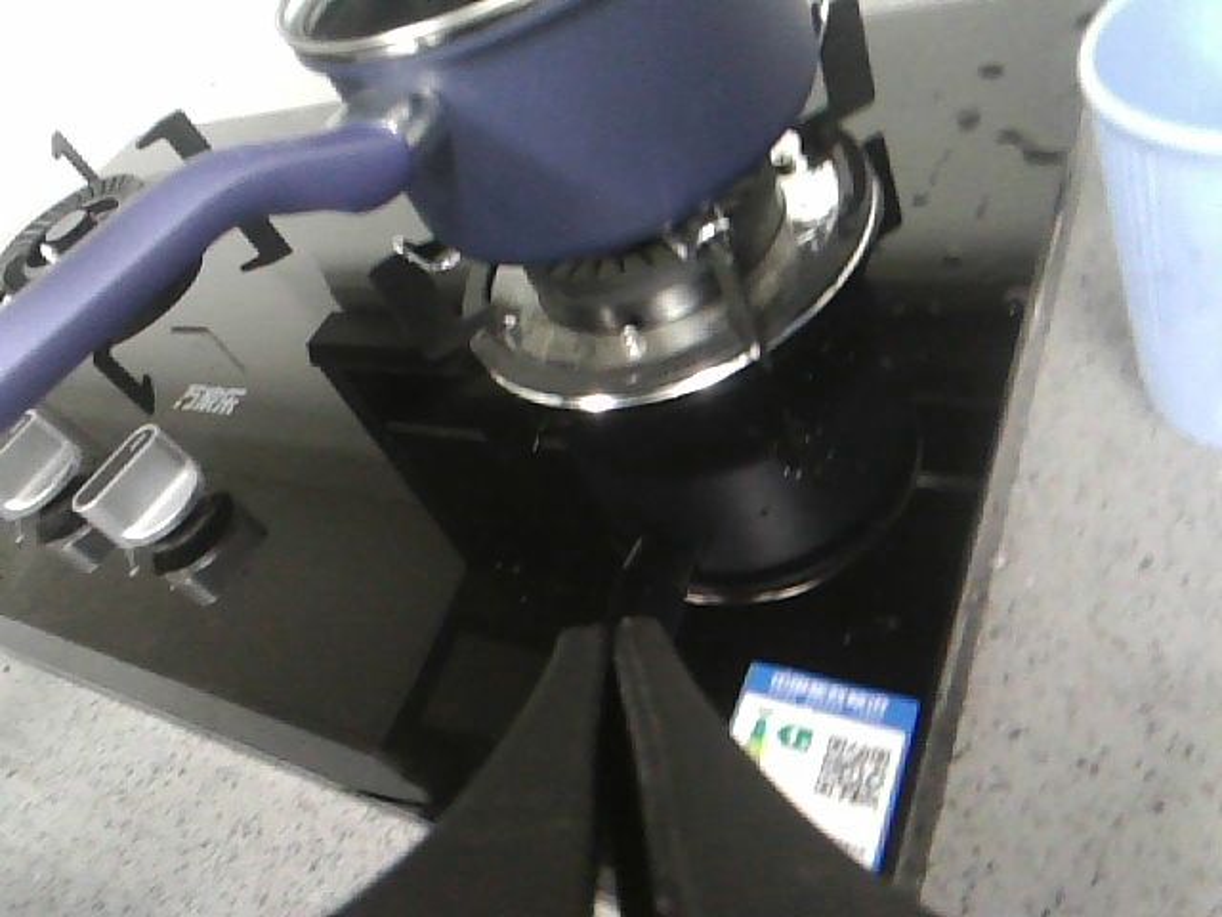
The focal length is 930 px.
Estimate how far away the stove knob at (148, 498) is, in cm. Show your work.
Physical size ≈ 4.3 cm
Edges: (107, 459), (178, 526)
Apparent size = sqrt((178 - 107)^2 + (526 - 459)^2) = 98 px
Depth = focal length * physical size / apparent size = 930 * 4.3 / 98 = 40.8 cm
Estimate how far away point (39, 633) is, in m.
0.393
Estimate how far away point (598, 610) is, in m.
0.286
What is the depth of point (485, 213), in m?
0.290
